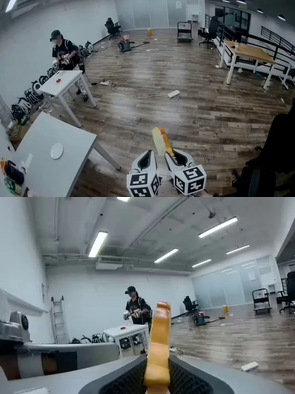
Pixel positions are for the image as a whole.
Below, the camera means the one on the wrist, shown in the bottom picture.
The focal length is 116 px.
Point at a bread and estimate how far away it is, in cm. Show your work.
Position in the image: (158, 344)
Edge pixels: (147, 353), (169, 353)
Apparent size = 169 − 147 = 22 px
Actual size ≈ 2.1 cm
Depth = focal length × actual size ÷ apparent size = 116 × 2.1 ÷ 22 = 11.1 cm
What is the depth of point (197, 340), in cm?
265.1
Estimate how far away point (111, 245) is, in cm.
368.2
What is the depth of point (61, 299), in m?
3.15
